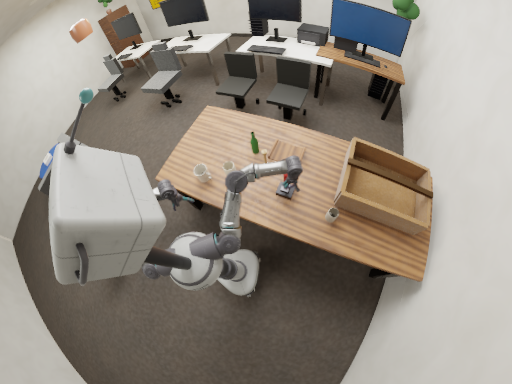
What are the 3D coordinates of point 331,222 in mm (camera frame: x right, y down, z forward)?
(489, 197, 1237)

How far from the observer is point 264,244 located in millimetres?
1957

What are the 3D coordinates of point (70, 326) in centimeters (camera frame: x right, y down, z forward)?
(-279.9, 203.0, 161.7)

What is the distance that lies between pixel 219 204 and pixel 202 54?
419.7 centimetres

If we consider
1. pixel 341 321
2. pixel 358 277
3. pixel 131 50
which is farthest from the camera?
pixel 131 50

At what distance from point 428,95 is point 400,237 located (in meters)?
1.86

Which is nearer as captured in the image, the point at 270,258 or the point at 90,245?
the point at 90,245

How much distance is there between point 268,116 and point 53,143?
220.37 inches

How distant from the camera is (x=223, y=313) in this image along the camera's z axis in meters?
1.70

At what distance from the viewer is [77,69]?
312.8cm

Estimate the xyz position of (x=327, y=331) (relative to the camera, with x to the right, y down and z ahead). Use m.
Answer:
(0.678, 1.323, 1.517)

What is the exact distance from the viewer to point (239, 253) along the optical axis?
1.69m

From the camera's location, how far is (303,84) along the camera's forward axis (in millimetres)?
2124

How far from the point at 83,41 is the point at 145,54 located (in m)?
2.02

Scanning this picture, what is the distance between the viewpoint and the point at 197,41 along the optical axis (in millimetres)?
2692

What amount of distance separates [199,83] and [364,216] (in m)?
3.45

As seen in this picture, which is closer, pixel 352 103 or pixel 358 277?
pixel 358 277

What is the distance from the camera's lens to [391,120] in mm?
2453

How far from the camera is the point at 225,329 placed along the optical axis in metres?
1.63

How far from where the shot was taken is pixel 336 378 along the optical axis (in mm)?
1269

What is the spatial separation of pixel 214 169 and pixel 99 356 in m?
2.96

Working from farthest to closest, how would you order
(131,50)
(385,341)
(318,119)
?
(131,50), (318,119), (385,341)

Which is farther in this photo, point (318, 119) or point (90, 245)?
point (318, 119)
